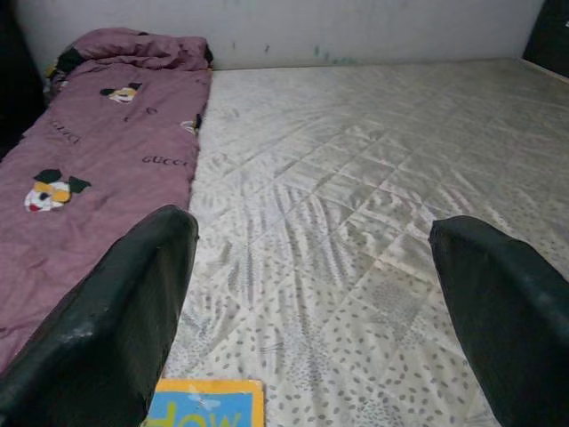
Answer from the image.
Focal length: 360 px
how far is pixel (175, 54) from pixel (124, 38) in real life About 165 mm.
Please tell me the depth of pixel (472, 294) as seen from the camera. I'd estimate 82 mm.
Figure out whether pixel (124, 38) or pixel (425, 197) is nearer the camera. Pixel (425, 197) sits closer.
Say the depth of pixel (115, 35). Roughly 1127 mm from the viewpoint.
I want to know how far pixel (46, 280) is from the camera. Depth: 517 mm.
